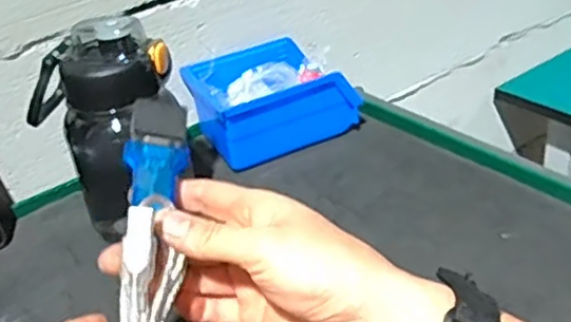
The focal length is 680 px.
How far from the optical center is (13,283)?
0.520 m

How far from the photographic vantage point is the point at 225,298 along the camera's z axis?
15.00 inches

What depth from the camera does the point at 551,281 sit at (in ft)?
1.504

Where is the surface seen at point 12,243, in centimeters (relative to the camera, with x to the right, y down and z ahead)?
(-22.3, 6.7, 55.9)

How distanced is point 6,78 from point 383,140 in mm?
331

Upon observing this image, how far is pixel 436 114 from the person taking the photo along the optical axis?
984 mm

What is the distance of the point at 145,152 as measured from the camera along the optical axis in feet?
1.266

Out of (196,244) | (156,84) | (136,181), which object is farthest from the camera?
(156,84)

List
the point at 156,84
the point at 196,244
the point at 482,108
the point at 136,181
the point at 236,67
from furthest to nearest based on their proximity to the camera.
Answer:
the point at 482,108 → the point at 236,67 → the point at 156,84 → the point at 136,181 → the point at 196,244

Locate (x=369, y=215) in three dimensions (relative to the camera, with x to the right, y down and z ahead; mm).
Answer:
(69, 45, 559)

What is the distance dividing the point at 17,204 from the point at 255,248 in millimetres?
347

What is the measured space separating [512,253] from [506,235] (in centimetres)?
2.1

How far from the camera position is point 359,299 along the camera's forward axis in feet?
1.045

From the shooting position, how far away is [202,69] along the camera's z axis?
64.5 centimetres

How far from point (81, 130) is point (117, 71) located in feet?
0.195

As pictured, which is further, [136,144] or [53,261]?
[53,261]

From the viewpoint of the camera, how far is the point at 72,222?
0.569 m

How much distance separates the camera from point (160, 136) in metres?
0.393

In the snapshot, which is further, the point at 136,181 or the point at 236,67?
the point at 236,67

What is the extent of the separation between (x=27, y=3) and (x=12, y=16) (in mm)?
16

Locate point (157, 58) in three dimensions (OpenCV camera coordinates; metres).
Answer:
(-0.090, -0.072, 0.483)

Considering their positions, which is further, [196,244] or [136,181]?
[136,181]

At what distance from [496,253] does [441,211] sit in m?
0.064
